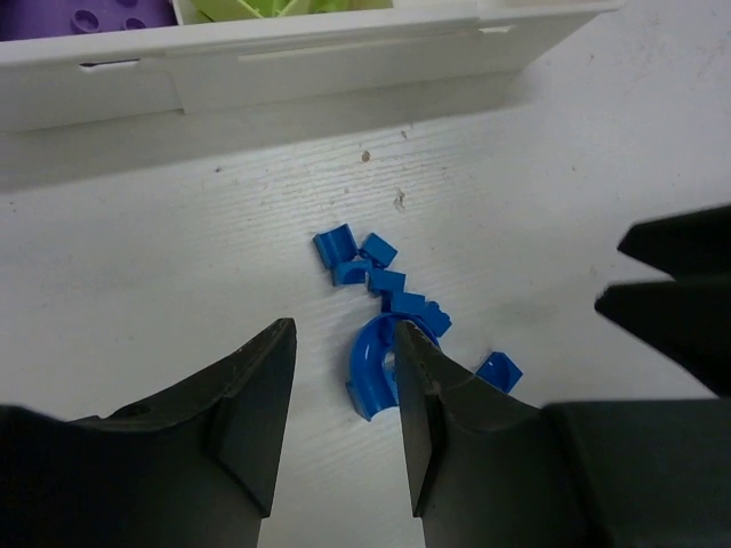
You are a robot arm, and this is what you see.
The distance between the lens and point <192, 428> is 6.2 cm.
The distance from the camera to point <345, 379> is 20.7 cm.
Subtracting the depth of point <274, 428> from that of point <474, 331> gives 11.3 cm.
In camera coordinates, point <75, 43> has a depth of 12.9 cm.
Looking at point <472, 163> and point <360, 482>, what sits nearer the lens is point <360, 482>.
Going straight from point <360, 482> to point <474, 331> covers 9.1 cm.
